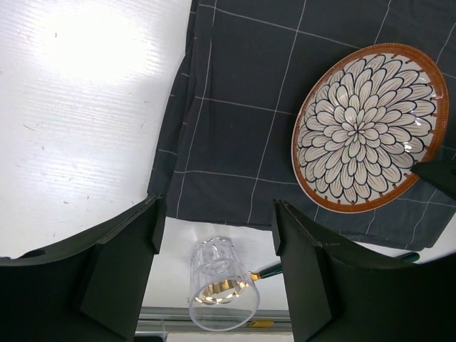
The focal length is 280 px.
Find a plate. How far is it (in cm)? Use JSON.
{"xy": [372, 117], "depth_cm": 35.5}
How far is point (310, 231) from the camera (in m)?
0.097
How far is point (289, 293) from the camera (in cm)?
11.6
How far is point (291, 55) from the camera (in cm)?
31.1
